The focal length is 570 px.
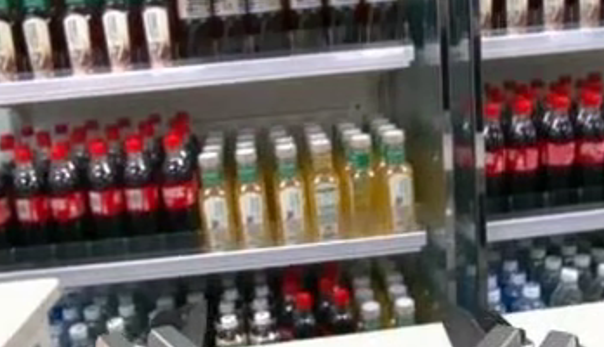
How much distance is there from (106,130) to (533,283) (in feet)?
3.159

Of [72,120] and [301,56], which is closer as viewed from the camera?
[301,56]

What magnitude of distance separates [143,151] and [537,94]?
2.714 feet

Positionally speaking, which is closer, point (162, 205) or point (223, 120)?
point (162, 205)

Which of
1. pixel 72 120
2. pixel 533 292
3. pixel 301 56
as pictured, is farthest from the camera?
pixel 72 120

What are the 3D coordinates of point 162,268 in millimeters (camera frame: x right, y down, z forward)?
(-267, 180, 1085)

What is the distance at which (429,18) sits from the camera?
1000mm

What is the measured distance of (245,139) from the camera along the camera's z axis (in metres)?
1.182

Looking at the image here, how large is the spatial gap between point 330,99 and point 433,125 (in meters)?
0.403

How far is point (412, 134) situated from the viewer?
44.96 inches

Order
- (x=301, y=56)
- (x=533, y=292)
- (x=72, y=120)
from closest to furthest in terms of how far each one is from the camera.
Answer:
(x=301, y=56), (x=533, y=292), (x=72, y=120)

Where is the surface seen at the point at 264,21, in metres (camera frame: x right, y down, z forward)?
(-0.071, -0.285, 1.076)

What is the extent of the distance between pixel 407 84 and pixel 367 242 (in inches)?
12.81

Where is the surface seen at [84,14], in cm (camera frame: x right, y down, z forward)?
(-39.7, -28.9, 103.3)

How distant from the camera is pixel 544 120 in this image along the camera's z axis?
1.149 m

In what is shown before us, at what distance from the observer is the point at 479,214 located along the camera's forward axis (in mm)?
1042

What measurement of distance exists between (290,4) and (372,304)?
0.612m

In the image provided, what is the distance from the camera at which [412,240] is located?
1.113 meters

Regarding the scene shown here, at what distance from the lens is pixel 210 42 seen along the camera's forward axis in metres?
1.074

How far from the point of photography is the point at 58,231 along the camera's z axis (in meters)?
1.078

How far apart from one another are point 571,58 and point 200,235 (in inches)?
39.05

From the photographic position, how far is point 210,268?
109.8 cm
